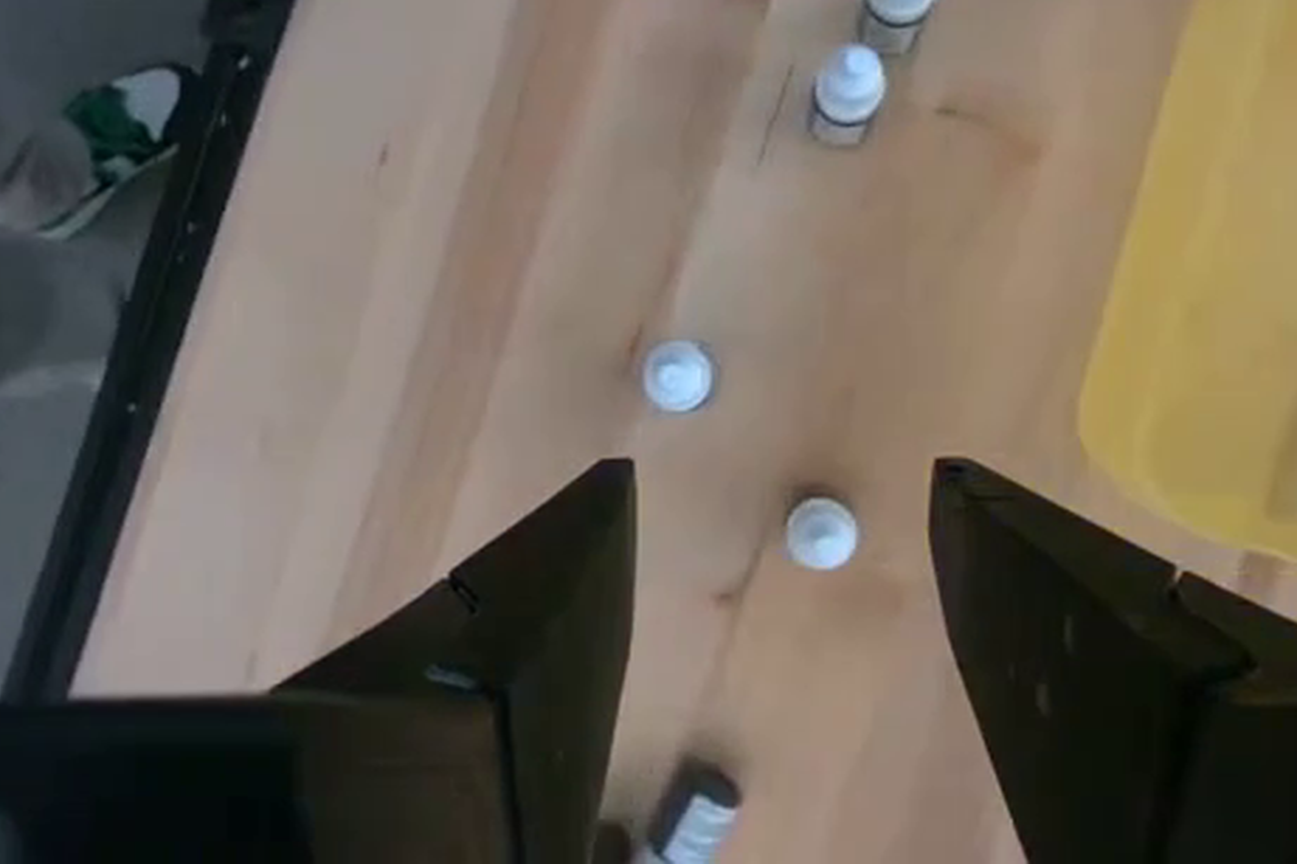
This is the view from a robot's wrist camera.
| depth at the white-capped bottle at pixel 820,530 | 226 mm |
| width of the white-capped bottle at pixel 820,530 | 17 mm |
